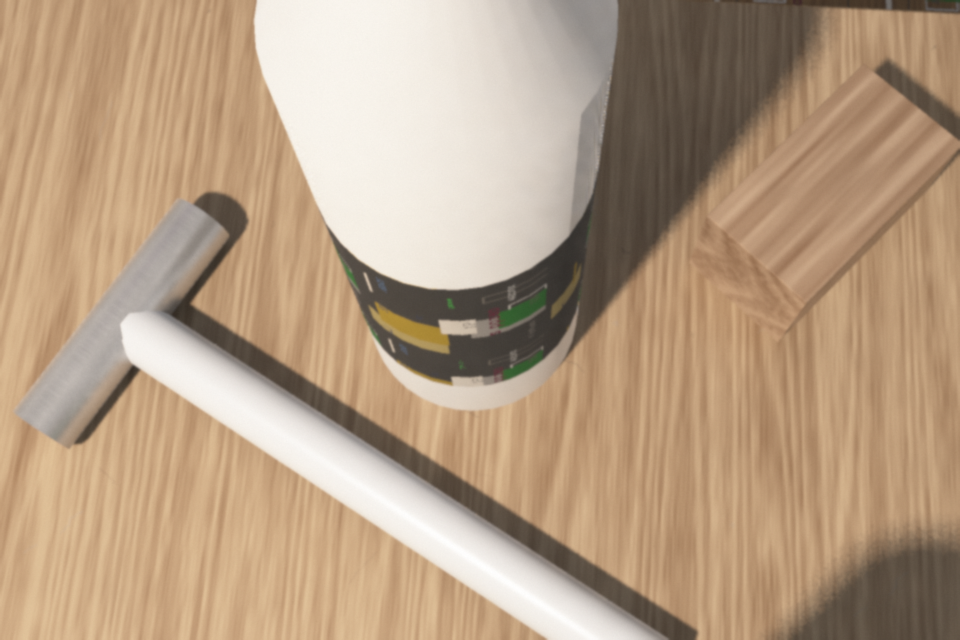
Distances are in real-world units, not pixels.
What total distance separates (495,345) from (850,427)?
170mm

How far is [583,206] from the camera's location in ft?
1.148

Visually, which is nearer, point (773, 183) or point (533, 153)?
point (533, 153)

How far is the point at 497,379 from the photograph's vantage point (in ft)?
1.496

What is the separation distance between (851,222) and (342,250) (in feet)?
0.684

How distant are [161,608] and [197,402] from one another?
0.272 ft

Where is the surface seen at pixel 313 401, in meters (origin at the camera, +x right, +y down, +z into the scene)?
(-0.070, 0.034, 0.503)

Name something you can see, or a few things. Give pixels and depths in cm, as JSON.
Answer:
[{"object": "hammer", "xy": [295, 434], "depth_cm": 47.3}]

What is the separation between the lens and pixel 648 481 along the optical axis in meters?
0.488

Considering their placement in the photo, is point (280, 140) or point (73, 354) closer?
point (73, 354)

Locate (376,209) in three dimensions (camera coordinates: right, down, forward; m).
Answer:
(-0.026, -0.028, 0.302)

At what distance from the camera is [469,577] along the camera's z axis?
45.9cm

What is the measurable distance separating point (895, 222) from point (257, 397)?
277mm

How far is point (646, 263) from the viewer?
0.516 metres

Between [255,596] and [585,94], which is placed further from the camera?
[255,596]

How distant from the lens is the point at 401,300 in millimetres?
372

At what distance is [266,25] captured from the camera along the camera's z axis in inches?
11.11

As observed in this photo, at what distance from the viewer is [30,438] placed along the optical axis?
0.502 meters
